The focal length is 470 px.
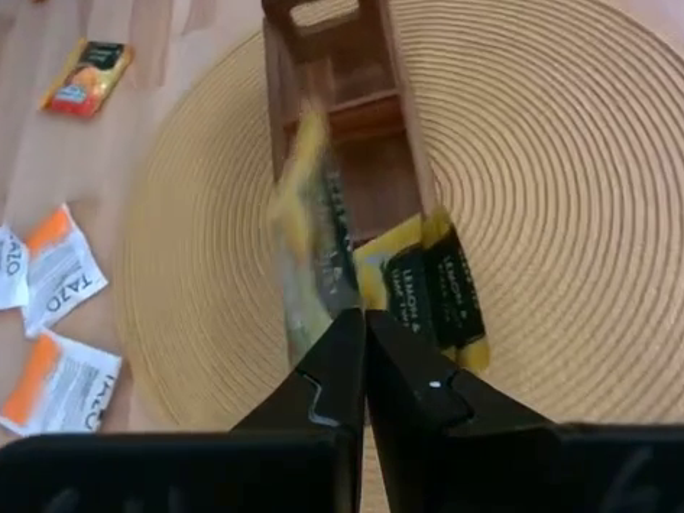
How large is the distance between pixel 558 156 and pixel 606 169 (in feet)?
0.082

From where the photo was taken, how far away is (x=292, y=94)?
301 mm

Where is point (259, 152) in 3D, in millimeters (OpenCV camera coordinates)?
(-56, -71, 317)

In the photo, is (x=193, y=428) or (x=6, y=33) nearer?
(x=193, y=428)

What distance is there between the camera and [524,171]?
266mm

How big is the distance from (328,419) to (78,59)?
0.445 metres

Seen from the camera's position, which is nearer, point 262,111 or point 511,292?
point 511,292

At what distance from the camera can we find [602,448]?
35mm

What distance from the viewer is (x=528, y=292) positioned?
0.243m

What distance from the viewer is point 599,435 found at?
0.036 m

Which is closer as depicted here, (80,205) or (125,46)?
(80,205)

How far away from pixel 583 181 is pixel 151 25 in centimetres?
35.8

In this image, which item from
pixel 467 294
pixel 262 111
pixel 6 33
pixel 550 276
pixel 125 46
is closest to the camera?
pixel 467 294

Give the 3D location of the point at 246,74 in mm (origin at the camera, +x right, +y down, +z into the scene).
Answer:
(-71, -135, 345)

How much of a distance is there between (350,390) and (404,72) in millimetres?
260

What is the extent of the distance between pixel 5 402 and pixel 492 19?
403 millimetres

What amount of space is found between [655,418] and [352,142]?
212 mm

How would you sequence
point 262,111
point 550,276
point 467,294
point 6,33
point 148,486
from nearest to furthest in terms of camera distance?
point 148,486, point 467,294, point 550,276, point 262,111, point 6,33

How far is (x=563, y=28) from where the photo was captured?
0.964ft

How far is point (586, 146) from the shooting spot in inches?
10.39

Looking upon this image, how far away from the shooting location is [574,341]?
230 mm

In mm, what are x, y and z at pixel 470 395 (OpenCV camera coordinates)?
(18, 20, 67)

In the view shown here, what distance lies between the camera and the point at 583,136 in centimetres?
26.6
